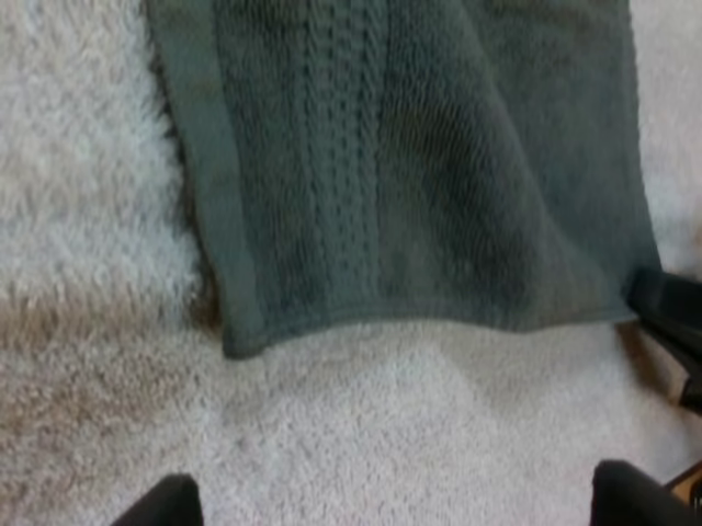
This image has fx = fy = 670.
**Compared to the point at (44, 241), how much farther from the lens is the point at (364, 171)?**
5.2cm

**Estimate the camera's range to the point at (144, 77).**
17.2cm

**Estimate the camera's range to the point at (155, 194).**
17.6cm

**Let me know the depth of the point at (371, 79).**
20.5cm

